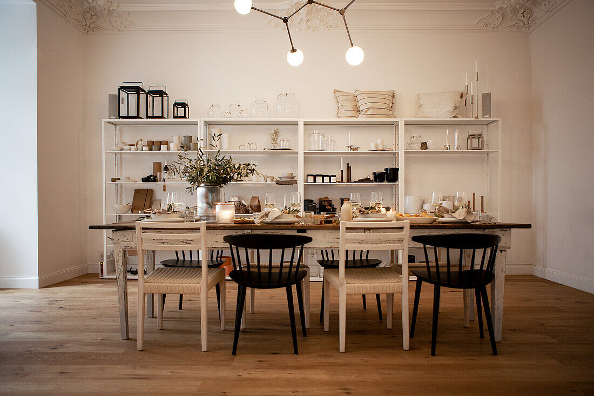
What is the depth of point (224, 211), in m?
2.75
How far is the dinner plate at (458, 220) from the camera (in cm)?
261.5
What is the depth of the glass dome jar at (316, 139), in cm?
471.1
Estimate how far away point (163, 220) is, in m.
2.58
